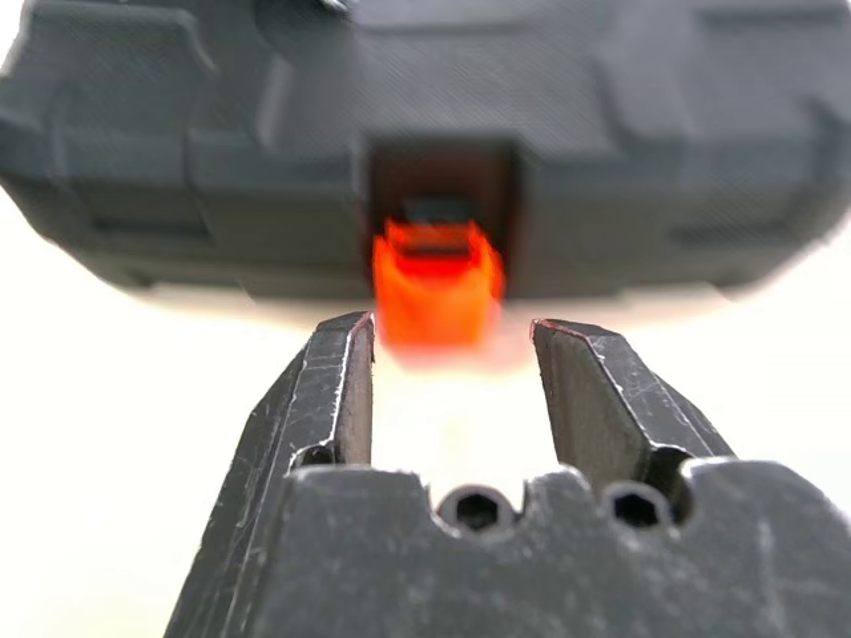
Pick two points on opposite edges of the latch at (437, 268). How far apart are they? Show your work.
Real size ≈ 3.4 cm
Edge pixels: (436, 349), (438, 224)
Size in the image = √((438 - 436)² + (349 - 224)²) = 125 px
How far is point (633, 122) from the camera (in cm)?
11.8
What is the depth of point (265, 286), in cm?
15.0
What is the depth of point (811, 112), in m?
0.120
